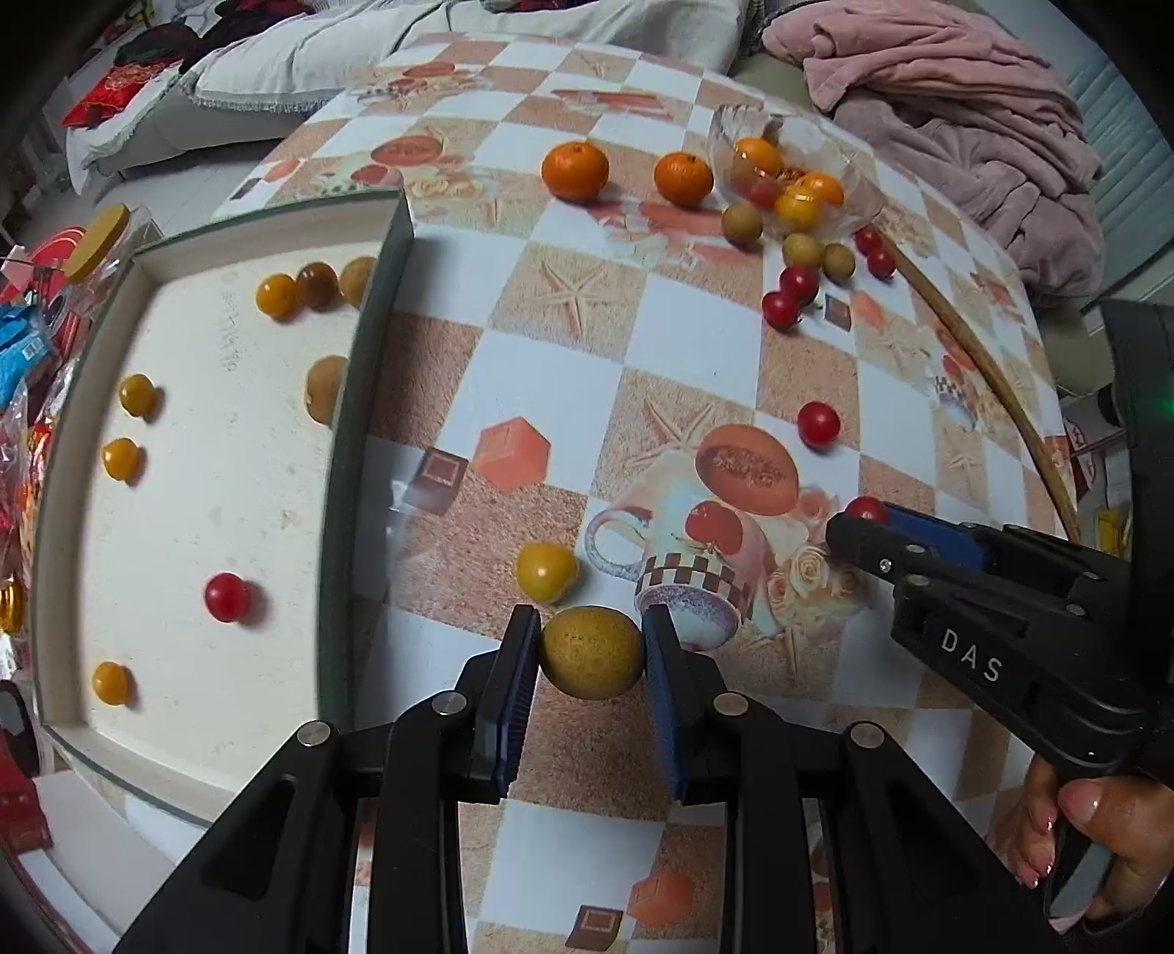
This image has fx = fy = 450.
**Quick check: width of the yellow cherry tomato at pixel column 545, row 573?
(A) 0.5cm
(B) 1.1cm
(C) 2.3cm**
C

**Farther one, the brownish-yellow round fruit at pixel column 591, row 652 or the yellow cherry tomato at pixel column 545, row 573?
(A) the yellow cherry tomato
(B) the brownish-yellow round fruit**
A

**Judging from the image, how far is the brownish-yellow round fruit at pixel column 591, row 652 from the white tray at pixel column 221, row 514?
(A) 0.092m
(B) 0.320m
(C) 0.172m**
C

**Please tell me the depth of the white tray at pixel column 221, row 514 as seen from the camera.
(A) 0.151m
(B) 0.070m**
A

